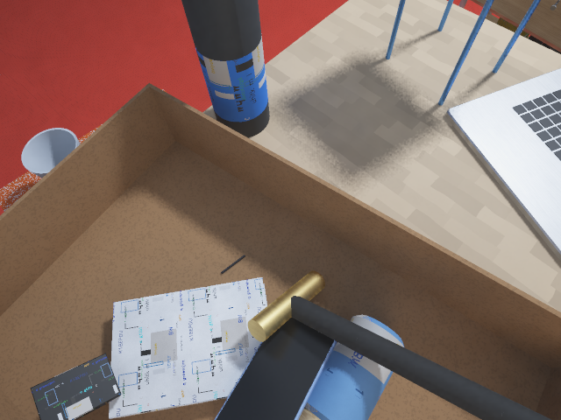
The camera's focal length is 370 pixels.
Between the hammer seen at (x=384, y=353) and the book seen at (x=182, y=346), the distance is 9 inches.
Between point (x=111, y=3) and the box seen at (x=76, y=391), the distance is 88 inches.
Between point (x=550, y=107) and point (x=119, y=234), the distance is 27 inches.
Between point (x=65, y=199) and point (x=180, y=143), the distance is 7 inches.
